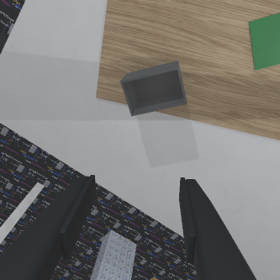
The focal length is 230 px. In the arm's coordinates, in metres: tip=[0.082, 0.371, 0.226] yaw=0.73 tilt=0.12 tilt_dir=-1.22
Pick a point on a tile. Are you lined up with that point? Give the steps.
Tile: at (277, 38)
Going straight down, the gripper lands at: (161, 72)
Offset right in the picture ≈ 0.205 m
Offset up in the picture ≈ 0.058 m
Picture right, in the arm's axes = (cos(yaw), sin(yaw)) = (cos(0.73), sin(0.73)) = (0.745, 0.667)
Picture up, in the arm's axes = (-sin(yaw), cos(yaw)) = (-0.667, 0.745)
Move = offset right × picture right + offset up × picture up = 0.205 × (0.745, 0.667) + 0.058 × (-0.667, 0.745) = (0.114, 0.180) m
Goal = tip + move = (0.082, 0.371) + (0.114, 0.180) = (0.196, 0.551) m
Length of the move = √(0.114² + 0.180²) = 0.213 m
Lined up (within 0.02 m)? 0.213 ≥ 0.02, so no
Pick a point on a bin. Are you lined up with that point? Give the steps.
Bin: at (154, 88)
Going straight down, the gripper lands at: (161, 72)
Offset right in the picture ≈ -0.015 m
Offset up in the picture ≈ -0.045 m
Picture right, in the arm's axes = (cos(yaw), sin(yaw)) = (cos(0.73), sin(0.73)) = (0.745, 0.667)
Picture up, in the arm's axes = (-sin(yaw), cos(yaw)) = (-0.667, 0.745)
Move = offset right × picture right + offset up × picture up = -0.015 × (0.745, 0.667) + (-0.045) × (-0.667, 0.745) = (0.019, -0.044) m
Goal = tip + move = (0.082, 0.371) + (0.019, -0.044) = (0.101, 0.327) m
Length of the move = √(0.019² + (-0.044)²) = 0.048 m
Lined up (within 0.02 m)? 0.048 ≥ 0.02, so no
